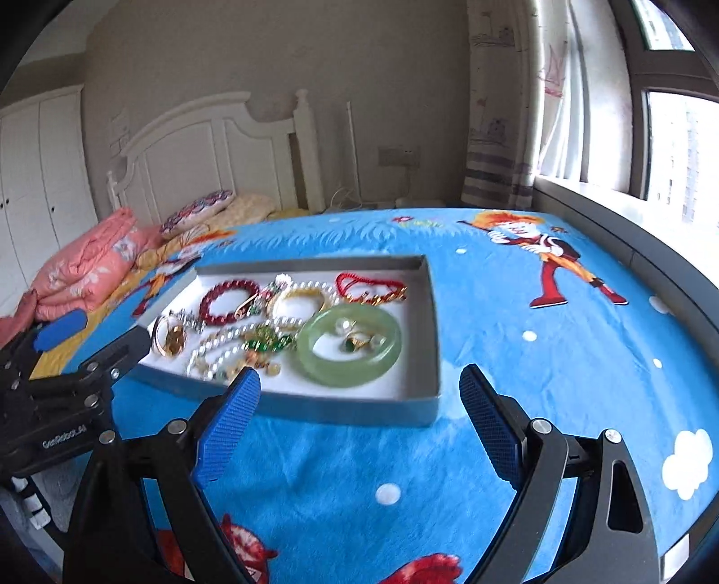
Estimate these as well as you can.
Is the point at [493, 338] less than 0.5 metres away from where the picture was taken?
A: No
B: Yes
B
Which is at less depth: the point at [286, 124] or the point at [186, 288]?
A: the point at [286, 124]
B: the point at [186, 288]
B
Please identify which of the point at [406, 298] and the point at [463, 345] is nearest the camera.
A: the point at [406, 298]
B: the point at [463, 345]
B
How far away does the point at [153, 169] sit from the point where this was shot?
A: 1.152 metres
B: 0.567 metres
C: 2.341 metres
A
